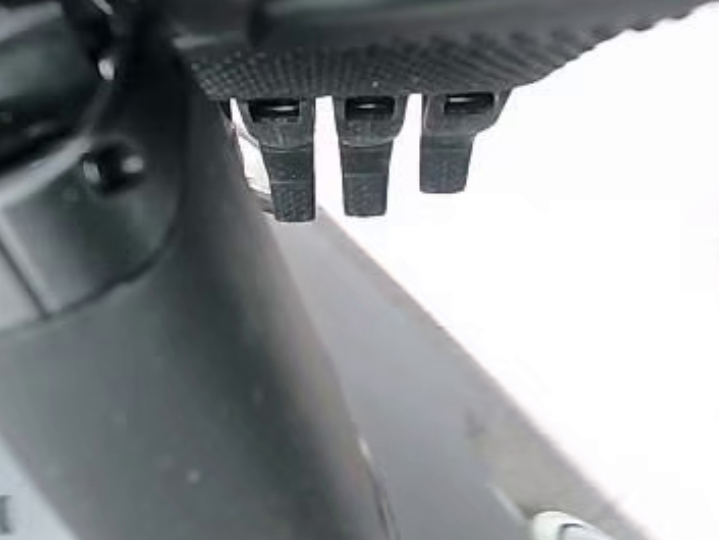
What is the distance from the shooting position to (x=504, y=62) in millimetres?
78

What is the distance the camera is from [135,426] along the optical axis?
6.6 centimetres

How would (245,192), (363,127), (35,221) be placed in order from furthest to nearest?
1. (363,127)
2. (245,192)
3. (35,221)

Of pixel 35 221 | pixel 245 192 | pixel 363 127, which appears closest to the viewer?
pixel 35 221

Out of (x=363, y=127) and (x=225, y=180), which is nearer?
(x=225, y=180)

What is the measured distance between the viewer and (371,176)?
0.578 ft

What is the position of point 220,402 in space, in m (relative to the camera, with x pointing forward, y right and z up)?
(0.070, -0.016, -0.015)

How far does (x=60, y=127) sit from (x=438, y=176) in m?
0.11

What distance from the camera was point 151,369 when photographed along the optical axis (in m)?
0.06

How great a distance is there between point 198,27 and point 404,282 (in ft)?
1.78

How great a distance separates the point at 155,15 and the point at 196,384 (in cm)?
3.9

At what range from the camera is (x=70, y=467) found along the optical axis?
0.07 metres

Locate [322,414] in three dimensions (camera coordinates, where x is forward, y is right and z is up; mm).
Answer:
(86, -5, -20)

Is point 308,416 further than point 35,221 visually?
Yes

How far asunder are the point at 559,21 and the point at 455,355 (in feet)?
1.72

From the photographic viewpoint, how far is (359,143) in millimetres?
154

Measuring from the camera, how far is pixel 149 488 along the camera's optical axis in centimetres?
7.0

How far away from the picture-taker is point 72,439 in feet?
0.21

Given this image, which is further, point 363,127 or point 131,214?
point 363,127

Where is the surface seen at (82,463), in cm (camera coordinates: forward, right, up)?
(6.6, -3.1, -2.2)

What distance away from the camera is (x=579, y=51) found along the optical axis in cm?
7.6
